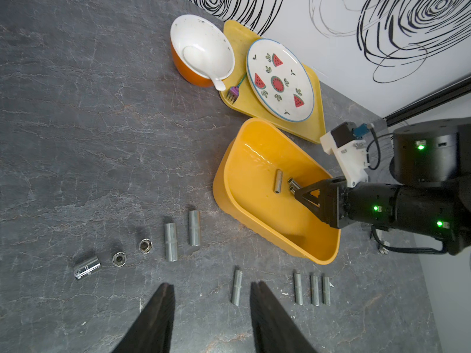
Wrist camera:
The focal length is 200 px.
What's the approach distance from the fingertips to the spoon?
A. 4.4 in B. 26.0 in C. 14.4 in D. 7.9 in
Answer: C
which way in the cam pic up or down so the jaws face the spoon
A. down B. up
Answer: B
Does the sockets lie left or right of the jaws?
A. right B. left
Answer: A
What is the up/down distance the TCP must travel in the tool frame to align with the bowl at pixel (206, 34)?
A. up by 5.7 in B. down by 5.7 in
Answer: A
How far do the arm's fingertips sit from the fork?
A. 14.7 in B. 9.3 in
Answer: A
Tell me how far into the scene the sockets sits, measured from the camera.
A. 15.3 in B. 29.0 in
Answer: A
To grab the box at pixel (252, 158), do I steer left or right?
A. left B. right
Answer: B
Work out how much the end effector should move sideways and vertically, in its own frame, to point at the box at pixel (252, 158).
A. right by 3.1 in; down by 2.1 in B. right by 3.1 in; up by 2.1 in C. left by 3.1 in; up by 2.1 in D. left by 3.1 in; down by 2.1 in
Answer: A
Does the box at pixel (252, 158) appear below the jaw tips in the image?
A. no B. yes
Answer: A
